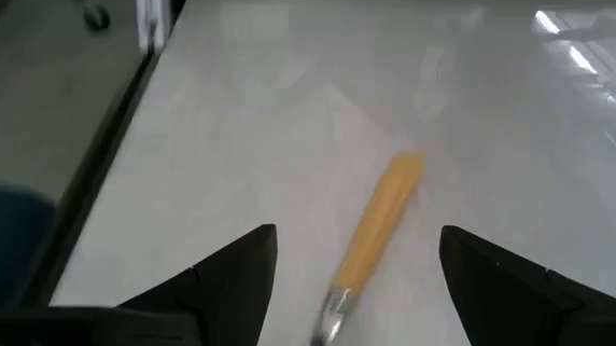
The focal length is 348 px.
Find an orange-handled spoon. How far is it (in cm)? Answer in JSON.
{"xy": [379, 224], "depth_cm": 17.8}
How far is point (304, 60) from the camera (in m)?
0.29
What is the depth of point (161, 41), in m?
0.30
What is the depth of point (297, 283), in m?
0.17
